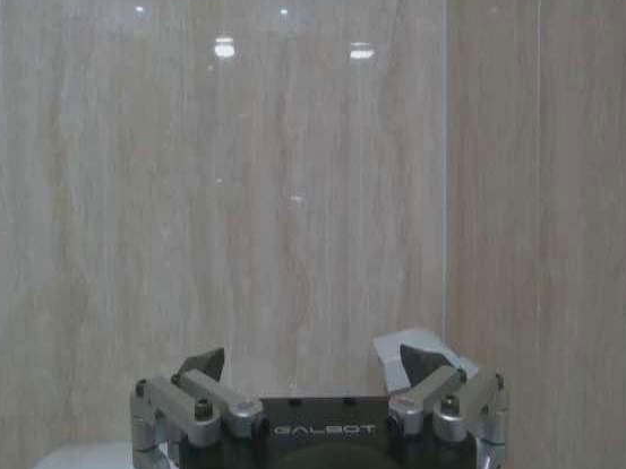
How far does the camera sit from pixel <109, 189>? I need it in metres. 0.633 m
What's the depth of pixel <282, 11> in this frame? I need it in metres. 0.659 m
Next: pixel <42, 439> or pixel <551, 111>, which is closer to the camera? pixel <551, 111>
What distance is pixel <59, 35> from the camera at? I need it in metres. 0.635 m
